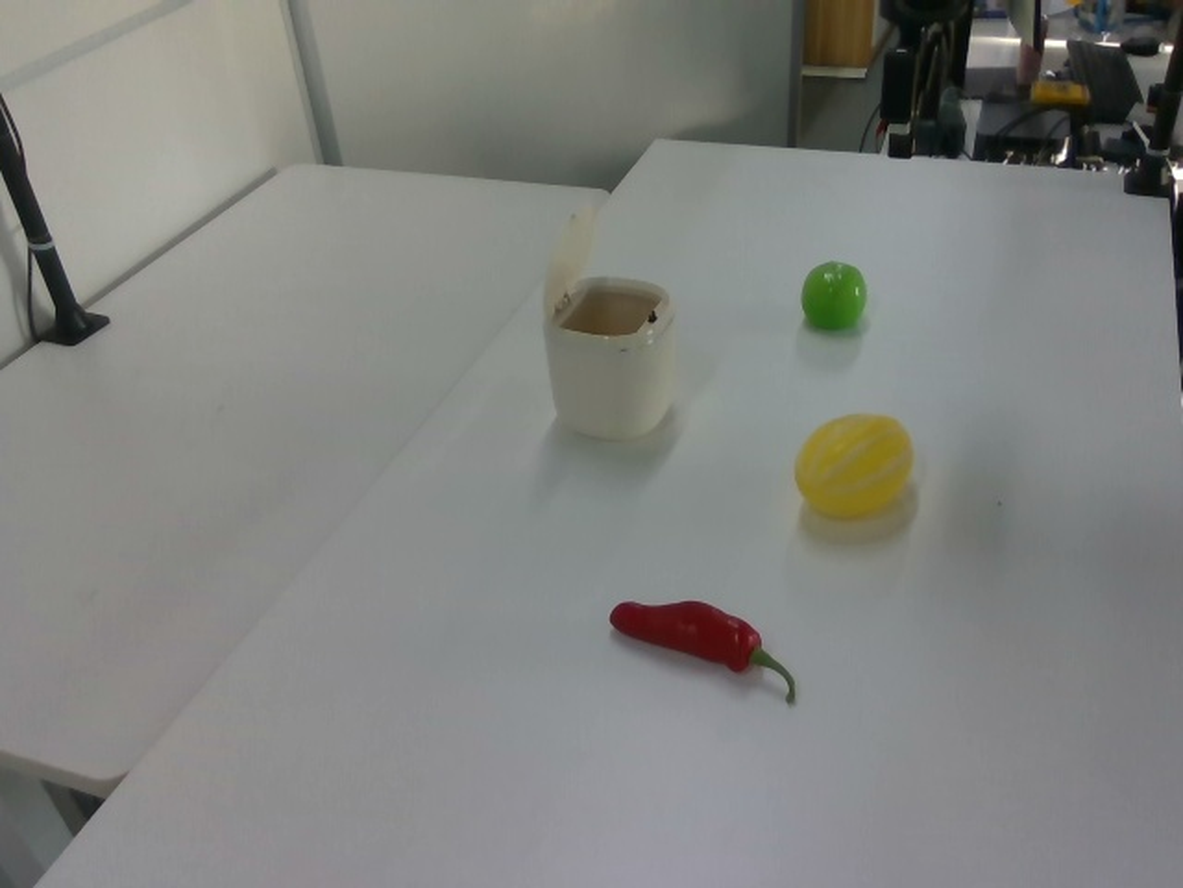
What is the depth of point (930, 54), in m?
0.986
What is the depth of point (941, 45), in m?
1.007
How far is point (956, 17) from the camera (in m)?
0.962
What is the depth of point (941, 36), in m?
1.003
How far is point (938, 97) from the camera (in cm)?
107.2
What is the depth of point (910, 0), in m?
0.952
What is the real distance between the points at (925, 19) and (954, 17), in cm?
2.7
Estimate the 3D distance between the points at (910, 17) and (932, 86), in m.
0.122
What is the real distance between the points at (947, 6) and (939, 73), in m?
0.108
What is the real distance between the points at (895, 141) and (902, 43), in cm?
8.4
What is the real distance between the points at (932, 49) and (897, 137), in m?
0.079
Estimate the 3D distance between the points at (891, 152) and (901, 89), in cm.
6.8
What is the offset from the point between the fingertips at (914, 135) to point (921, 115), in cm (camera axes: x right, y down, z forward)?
1.6, -2.8, 2.9
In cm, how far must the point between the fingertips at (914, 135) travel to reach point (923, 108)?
4.4
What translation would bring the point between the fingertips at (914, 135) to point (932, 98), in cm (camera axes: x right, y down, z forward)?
2.2, -3.9, 1.5
